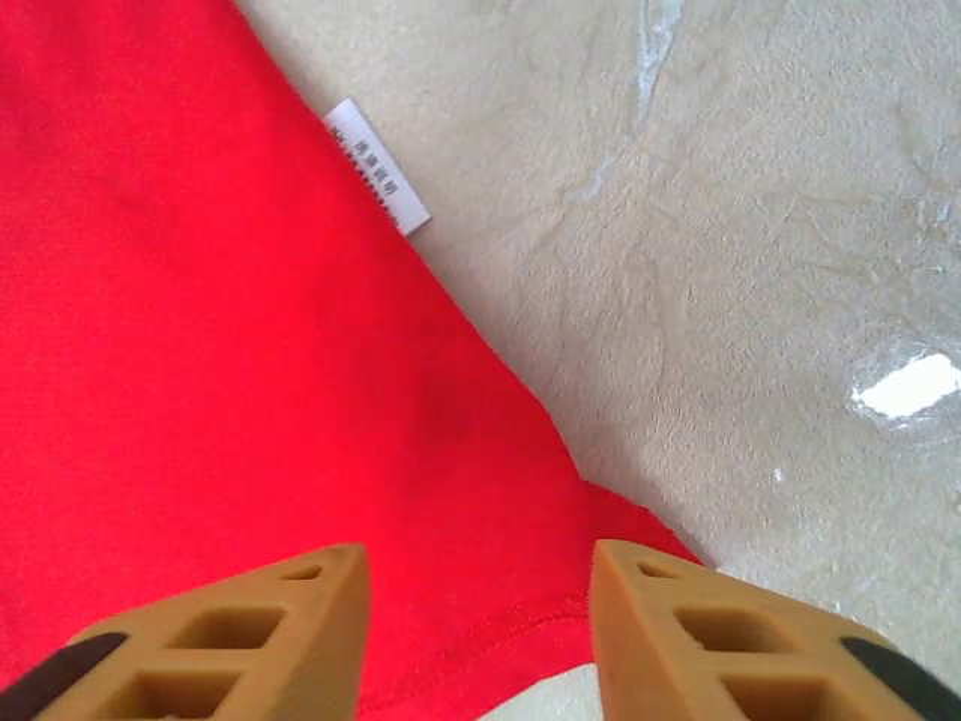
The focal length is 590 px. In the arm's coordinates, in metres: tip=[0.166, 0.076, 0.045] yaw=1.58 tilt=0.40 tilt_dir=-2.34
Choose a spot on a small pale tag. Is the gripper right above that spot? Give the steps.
Small pale tag: pixel (380, 165)
Going straight down, the gripper lands at: (528, 486)
Error right in the image ≈ -0.033 m
Error up in the image ≈ 0.067 m
Image right, in the arm's axes = (cos(yaw), sin(yaw)) = (cos(1.58), sin(1.58)) = (-0.009, 1.000)
Image up, in the arm's axes = (-sin(yaw), cos(yaw)) = (-1.000, -0.009)
Move = error right × image right + error up × image up = -0.033 × (-0.009, 1.000) + 0.067 × (-1.000, -0.009) = (-0.067, -0.034) m
Target = tip + move = (0.166, 0.076) + (-0.067, -0.034) = (0.099, 0.042) m
Length of the move = √((-0.067)² + (-0.034)²) = 0.075 m
Lined up (within 0.02 m)? 0.075 ≥ 0.02, so no
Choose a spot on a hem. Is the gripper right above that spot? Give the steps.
Hem: pixel (496, 630)
Going straight down, the gripper lands at: (528, 486)
Error right in the image ≈ -0.007 m
Error up in the image ≈ -0.035 m
Image right, in the arm's axes = (cos(yaw), sin(yaw)) = (cos(1.58), sin(1.58)) = (-0.009, 1.000)
Image up, in the arm's axes = (-sin(yaw), cos(yaw)) = (-1.000, -0.009)
Move = error right × image right + error up × image up = -0.007 × (-0.009, 1.000) + (-0.035) × (-1.000, -0.009) = (0.035, -0.007) m
Target = tip + move = (0.166, 0.076) + (0.035, -0.007) = (0.201, 0.069) m
Length of the move = √(0.035² + (-0.007)²) = 0.036 m
Lined up (within 0.02 m)? 0.036 ≥ 0.02, so no
